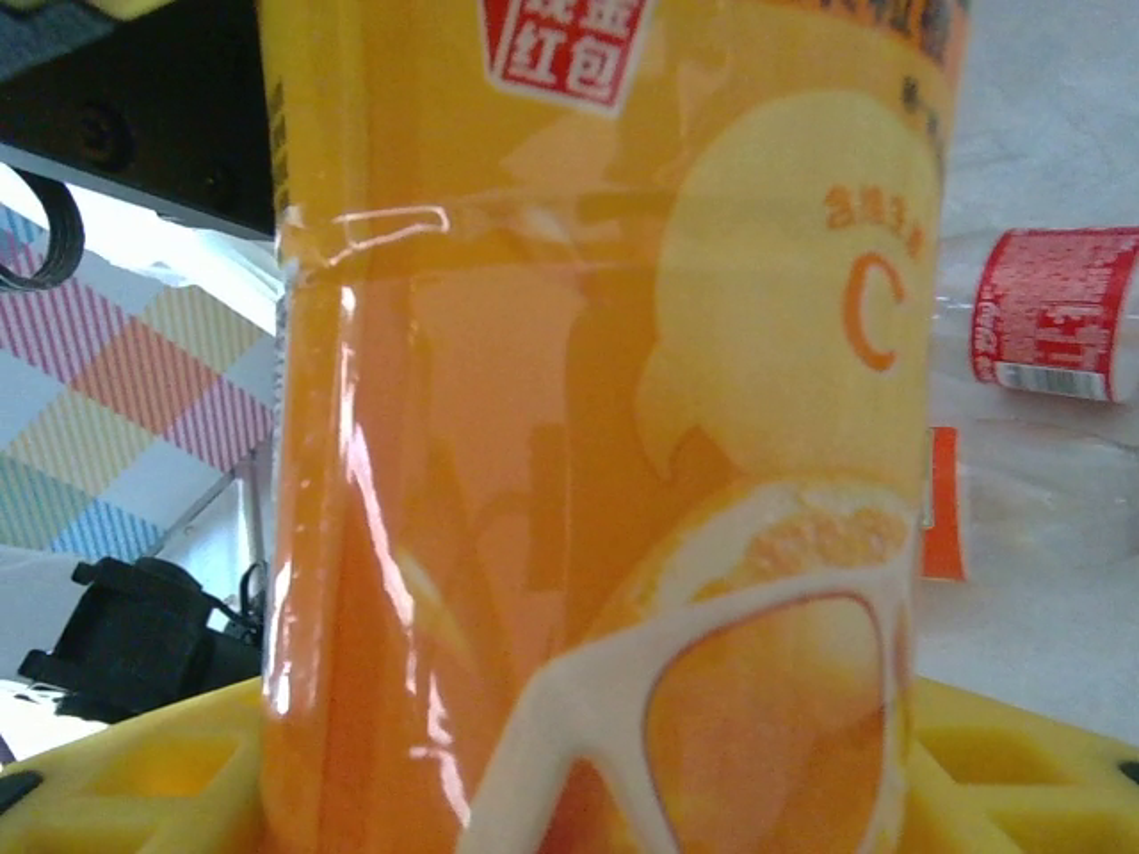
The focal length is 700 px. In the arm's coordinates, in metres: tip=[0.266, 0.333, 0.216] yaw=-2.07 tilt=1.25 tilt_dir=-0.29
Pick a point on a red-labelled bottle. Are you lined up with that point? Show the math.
Red-labelled bottle: pixel (1050, 312)
Where the gripper would land if lowered vertically: (572, 693)
Gap right in the picture ≈ 0.110 m
Gap up in the picture ≈ 0.156 m
Picture right, in the arm's axes = (cos(yaw), sin(yaw)) = (cos(-2.07), sin(-2.07)) = (-0.479, -0.878)
Picture up, in the arm's axes = (-sin(yaw), cos(yaw)) = (0.878, -0.479)
Move = gap right * picture right + gap up * picture up = 0.110 * (-0.479, -0.878) + 0.156 * (0.878, -0.479) = (0.084, -0.171) m
Target = tip + move = (0.266, 0.333) + (0.084, -0.171) = (0.350, 0.162) m
Distance to move = sqrt(0.084^2 + (-0.171)^2) = 0.191 m
Lined up (within 0.02 m)? 0.191 >= 0.02, so no
